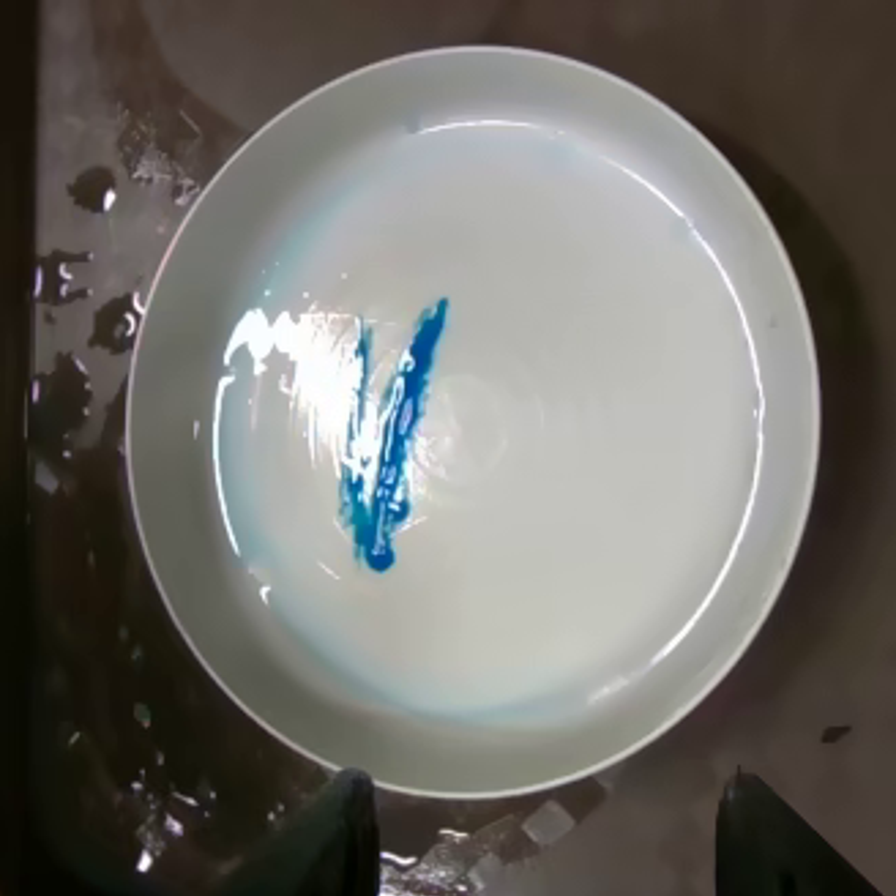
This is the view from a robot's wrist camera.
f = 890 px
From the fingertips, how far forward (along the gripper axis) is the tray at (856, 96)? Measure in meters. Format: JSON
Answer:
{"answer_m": 0.157}
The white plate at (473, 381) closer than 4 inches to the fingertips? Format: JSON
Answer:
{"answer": false}
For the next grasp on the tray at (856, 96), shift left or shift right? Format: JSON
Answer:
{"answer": "right"}
